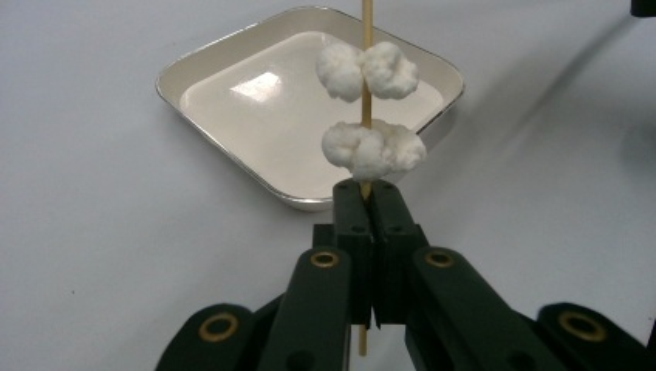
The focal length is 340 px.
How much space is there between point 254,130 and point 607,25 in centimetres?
32.1

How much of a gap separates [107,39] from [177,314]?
237 mm

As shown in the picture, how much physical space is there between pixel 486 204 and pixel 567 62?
0.550 feet

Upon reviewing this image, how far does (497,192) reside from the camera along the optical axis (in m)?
0.18

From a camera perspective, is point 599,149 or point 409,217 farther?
point 599,149

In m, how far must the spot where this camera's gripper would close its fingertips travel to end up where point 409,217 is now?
0.03

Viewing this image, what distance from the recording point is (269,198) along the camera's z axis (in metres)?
0.17

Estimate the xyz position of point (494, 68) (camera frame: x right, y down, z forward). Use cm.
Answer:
(12.4, -8.8, 25.0)

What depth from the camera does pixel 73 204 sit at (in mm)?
167

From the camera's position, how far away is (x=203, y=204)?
0.552 feet

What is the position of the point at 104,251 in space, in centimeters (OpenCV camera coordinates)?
(-10.2, 3.0, 15.2)

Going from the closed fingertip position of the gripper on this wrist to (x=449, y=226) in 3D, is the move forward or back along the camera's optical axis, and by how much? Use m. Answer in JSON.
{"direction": "forward", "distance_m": 0.051}

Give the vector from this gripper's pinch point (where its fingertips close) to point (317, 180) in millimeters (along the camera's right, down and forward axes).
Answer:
(-15, -10, 64)

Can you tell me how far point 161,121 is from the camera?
0.20 metres

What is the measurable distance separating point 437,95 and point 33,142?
0.25 m

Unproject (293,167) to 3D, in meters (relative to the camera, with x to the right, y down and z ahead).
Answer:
(-0.019, -0.010, 0.183)

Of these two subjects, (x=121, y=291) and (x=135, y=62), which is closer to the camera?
(x=121, y=291)

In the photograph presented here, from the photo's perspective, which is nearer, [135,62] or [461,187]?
[461,187]

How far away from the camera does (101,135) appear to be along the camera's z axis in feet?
0.65

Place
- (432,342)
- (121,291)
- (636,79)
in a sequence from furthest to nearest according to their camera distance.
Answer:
1. (636,79)
2. (121,291)
3. (432,342)

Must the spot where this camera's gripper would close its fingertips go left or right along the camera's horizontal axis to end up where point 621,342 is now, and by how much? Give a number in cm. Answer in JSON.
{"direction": "right", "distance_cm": 3.7}

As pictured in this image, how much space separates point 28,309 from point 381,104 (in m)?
0.20

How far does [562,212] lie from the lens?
0.17 meters

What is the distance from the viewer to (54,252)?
0.494 ft

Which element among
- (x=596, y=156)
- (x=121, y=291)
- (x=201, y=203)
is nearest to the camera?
(x=121, y=291)

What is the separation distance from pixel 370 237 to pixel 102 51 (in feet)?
0.90

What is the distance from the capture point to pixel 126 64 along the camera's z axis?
24.1 centimetres
